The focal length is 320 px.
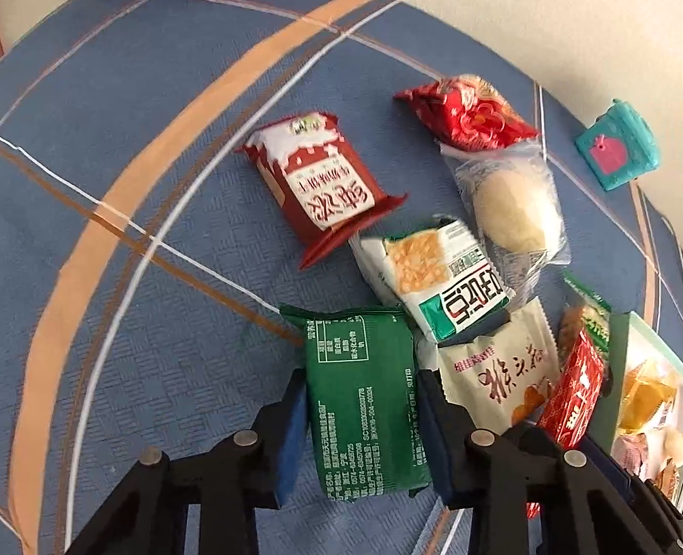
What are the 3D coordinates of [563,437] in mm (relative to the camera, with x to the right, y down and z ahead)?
(107, 77, 113)

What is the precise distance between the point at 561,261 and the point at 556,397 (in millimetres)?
112

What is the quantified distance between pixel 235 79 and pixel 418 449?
223 mm

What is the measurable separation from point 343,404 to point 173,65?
9.17 inches

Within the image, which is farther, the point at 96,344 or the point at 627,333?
the point at 627,333

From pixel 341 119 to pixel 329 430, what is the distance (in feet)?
0.549

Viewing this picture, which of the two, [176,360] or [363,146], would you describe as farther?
[363,146]

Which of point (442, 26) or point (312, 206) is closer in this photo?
point (312, 206)

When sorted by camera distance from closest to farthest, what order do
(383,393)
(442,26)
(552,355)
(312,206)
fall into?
(383,393) → (312,206) → (552,355) → (442,26)

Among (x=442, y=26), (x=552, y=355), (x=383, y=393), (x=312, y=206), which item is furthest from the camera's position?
(x=442, y=26)

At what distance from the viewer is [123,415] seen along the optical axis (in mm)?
107

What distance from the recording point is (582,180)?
0.236 m

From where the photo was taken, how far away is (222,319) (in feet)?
0.430

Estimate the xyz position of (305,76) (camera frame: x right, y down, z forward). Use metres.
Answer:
(-0.025, -0.135, 0.183)

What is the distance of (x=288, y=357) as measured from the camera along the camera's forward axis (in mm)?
133

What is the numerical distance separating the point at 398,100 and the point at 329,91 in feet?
0.160

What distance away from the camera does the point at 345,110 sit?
181 millimetres

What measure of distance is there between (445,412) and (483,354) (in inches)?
2.58

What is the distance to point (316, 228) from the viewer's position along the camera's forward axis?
0.133m

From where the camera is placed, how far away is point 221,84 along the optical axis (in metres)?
0.166

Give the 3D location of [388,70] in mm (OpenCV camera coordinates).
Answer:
(33, -158, 205)

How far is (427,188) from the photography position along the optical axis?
0.178m

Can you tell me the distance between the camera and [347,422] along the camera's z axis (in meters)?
0.100
